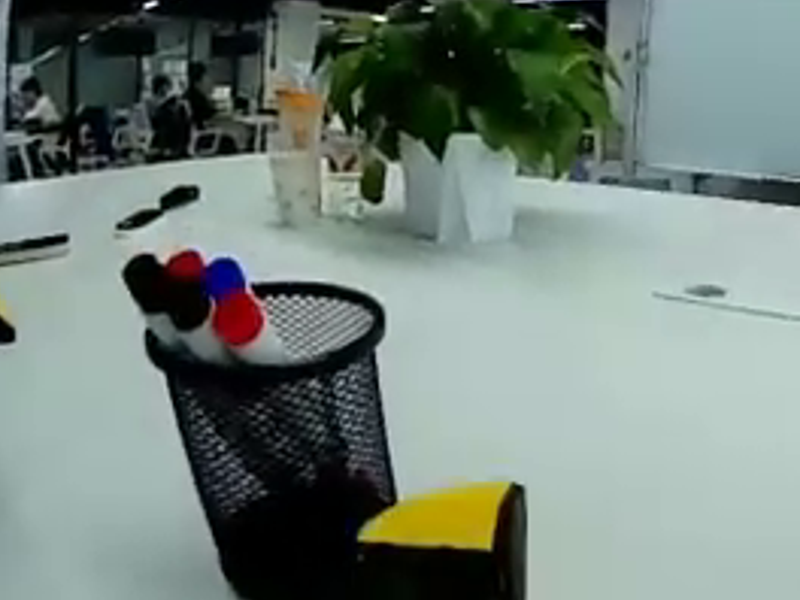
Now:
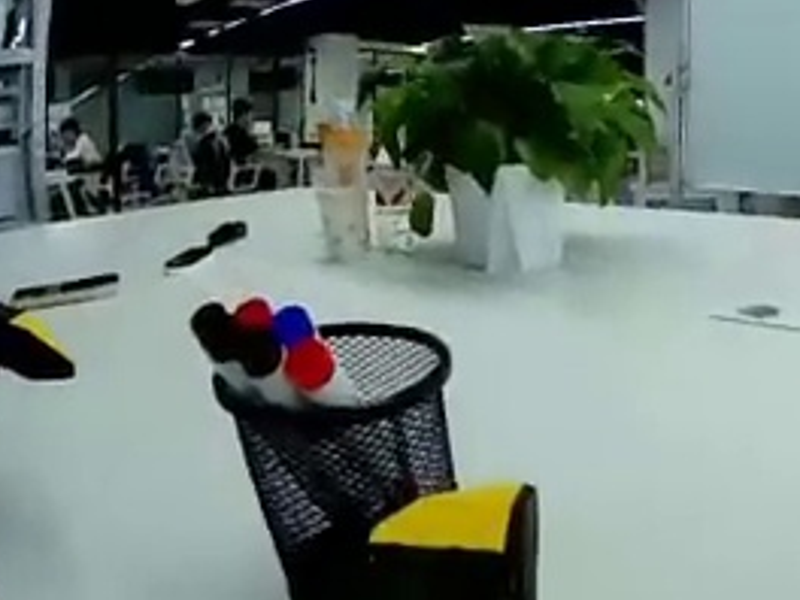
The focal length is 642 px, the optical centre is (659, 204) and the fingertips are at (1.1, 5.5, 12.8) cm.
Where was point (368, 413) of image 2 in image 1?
[296, 372]
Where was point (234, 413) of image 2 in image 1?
[166, 371]
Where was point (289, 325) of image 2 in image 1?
[220, 278]
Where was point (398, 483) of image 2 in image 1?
[327, 448]
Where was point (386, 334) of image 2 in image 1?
[322, 294]
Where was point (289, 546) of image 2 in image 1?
[219, 513]
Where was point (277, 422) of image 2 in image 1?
[205, 380]
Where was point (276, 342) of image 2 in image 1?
[206, 294]
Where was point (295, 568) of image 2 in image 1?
[226, 537]
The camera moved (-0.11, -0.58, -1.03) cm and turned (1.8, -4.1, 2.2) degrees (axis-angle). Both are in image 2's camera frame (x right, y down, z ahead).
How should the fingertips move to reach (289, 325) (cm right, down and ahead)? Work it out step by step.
Match in image 1: (220, 278)
Lens distortion: too large to triangulate
Estimated depth ≈ 16.5 cm
Right of the camera ≈ -11.0 cm
Down from the camera ≈ 3.6 cm
Offset = (right, down, depth) − fingertips = (-11.0, 3.6, 16.5) − (1.1, 5.5, 12.8) = (-12.1, -1.9, 3.7) cm
Between the fingers? no
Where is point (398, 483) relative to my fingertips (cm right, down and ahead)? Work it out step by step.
Match in image 1: (327, 448)
Lens distortion: too large to triangulate
Estimated depth ≈ 17.8 cm
Right of the camera ≈ -8.3 cm
Down from the camera ≈ 8.9 cm
Offset = (right, down, depth) − fingertips = (-8.3, 8.9, 17.8) − (1.1, 5.5, 12.8) = (-9.4, 3.4, 5.0) cm
Between the fingers? no
